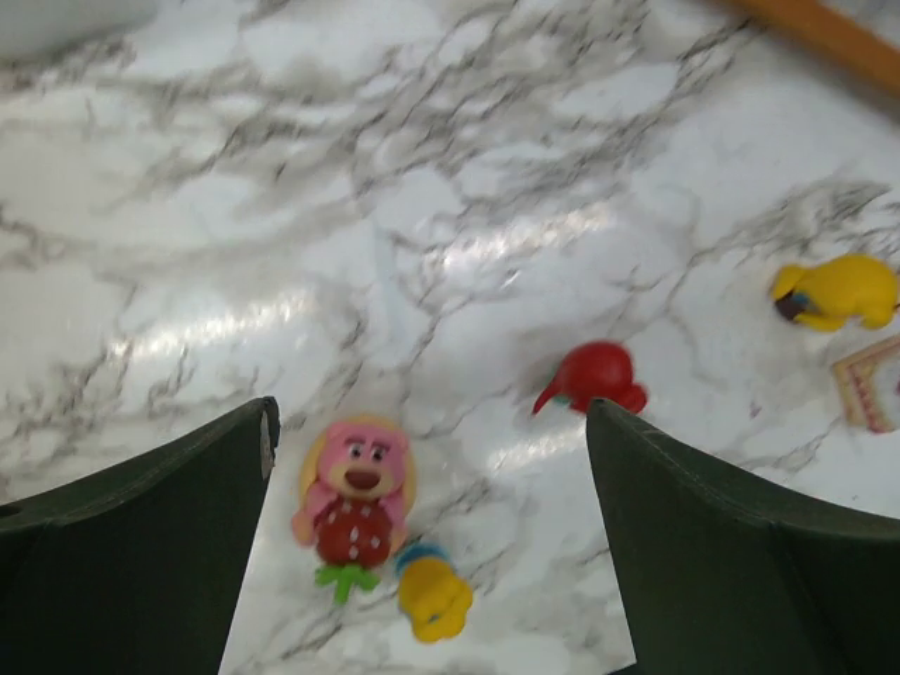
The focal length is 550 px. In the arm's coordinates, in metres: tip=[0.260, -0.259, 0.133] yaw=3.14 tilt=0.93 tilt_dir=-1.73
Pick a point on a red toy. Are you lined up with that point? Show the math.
Red toy: at (595, 371)
Spot straight below the gripper: (393, 392)
Offset right in the picture ≈ 0.082 m
Offset up in the picture ≈ 0.010 m
Picture right, in the arm's axes = (cos(yaw), sin(yaw)) = (cos(3.14), sin(3.14)) = (-1.000, 0.002)
Picture up, in the arm's axes = (-sin(yaw), cos(yaw)) = (-0.002, -1.000)
Move = offset right × picture right + offset up × picture up = 0.082 × (-1.000, 0.002) + 0.010 × (-0.002, -1.000) = (-0.082, -0.010) m
Target = tip + move = (0.260, -0.259) + (-0.082, -0.010) = (0.178, -0.269) m
Distance to move = √((-0.082)² + (-0.010)²) = 0.083 m
Lined up (within 0.02 m)? 0.083 ≥ 0.02, so no
